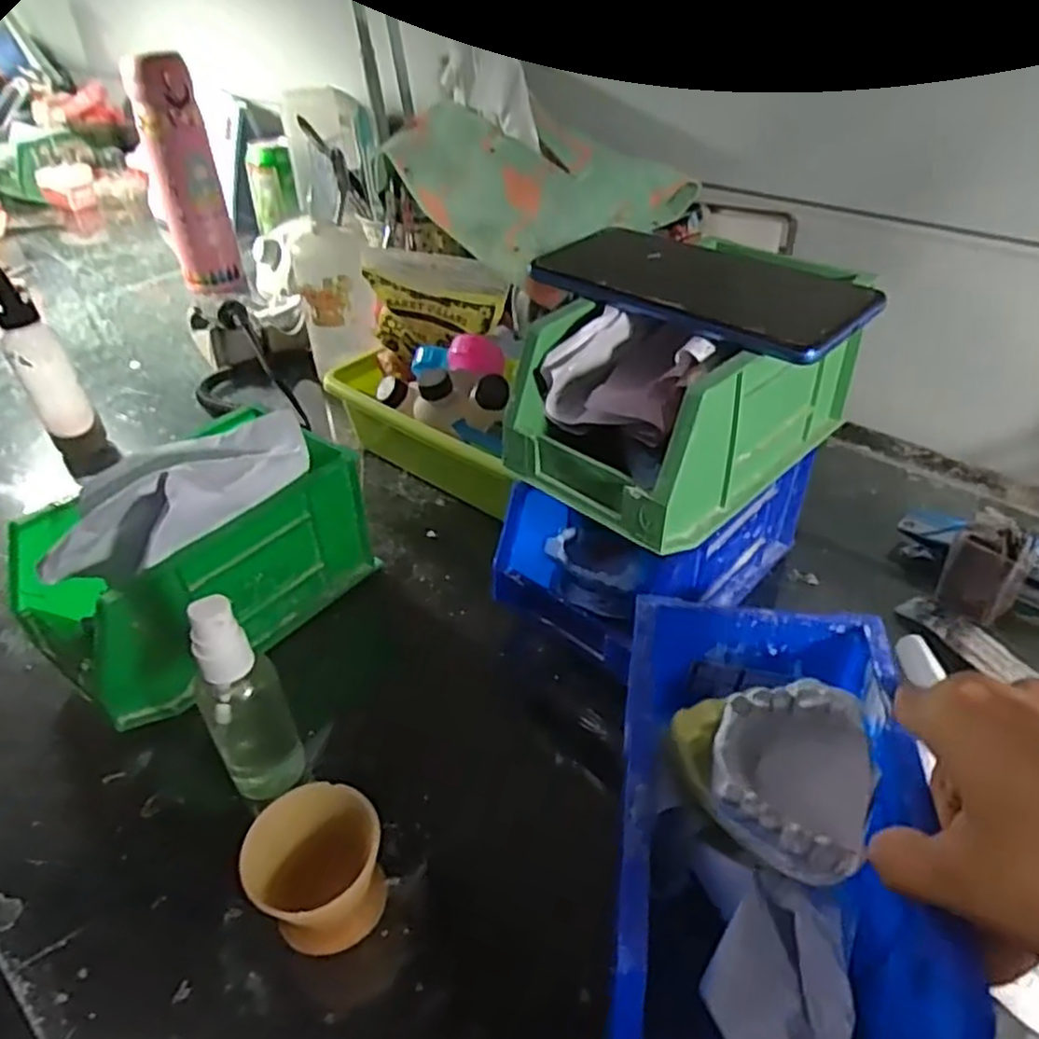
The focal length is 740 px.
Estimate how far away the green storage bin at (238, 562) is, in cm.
41.8
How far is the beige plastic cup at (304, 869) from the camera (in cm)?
30.1
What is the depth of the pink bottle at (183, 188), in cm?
76.8
